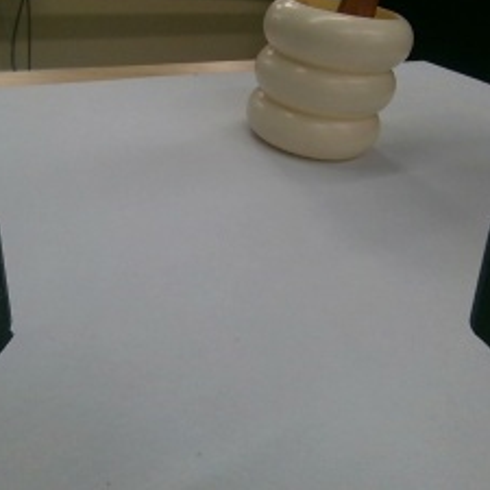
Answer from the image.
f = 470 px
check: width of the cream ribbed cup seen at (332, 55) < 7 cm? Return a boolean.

False

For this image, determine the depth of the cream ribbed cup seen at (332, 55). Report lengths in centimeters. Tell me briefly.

Maybe 30.4 cm.

